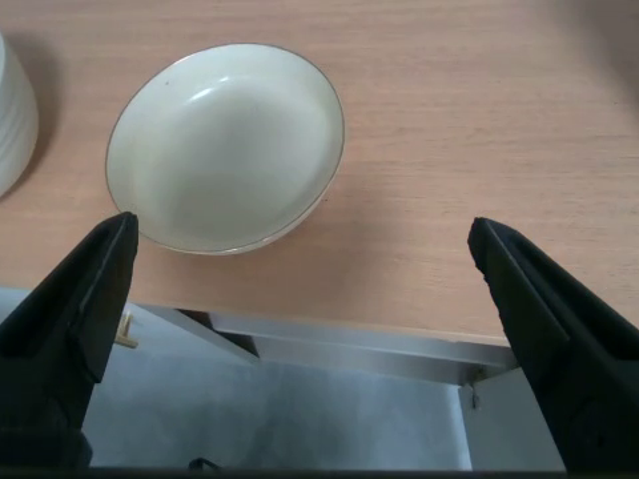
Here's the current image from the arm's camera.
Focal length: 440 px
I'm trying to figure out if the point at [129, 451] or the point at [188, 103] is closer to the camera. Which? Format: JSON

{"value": "point at [188, 103]"}

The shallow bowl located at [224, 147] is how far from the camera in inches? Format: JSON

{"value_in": 11.3}

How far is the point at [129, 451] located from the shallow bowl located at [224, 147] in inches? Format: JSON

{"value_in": 36.6}

